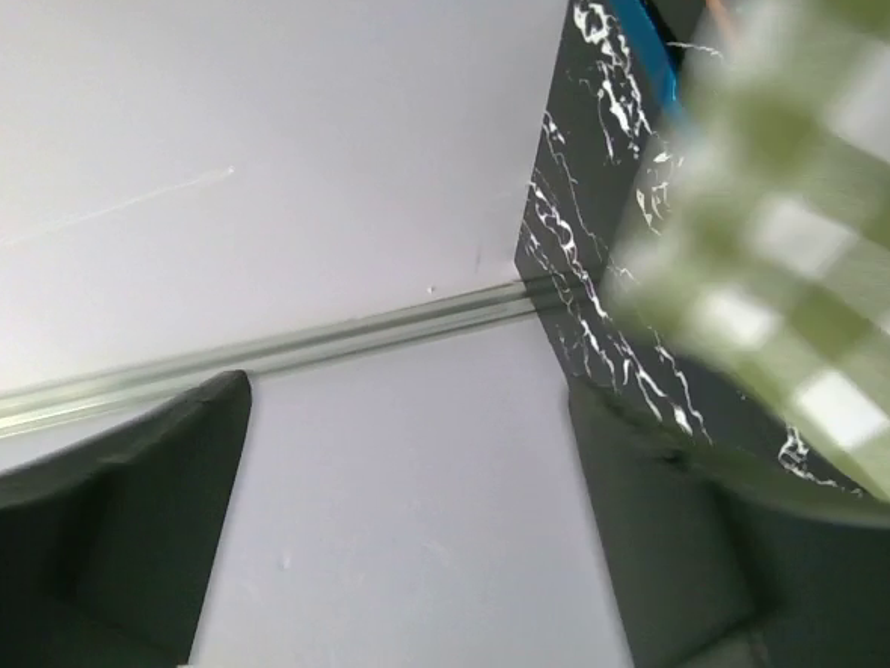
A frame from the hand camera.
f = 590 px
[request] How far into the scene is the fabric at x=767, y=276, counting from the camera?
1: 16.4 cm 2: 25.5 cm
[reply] 2
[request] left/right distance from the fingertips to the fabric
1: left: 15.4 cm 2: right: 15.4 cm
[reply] 2
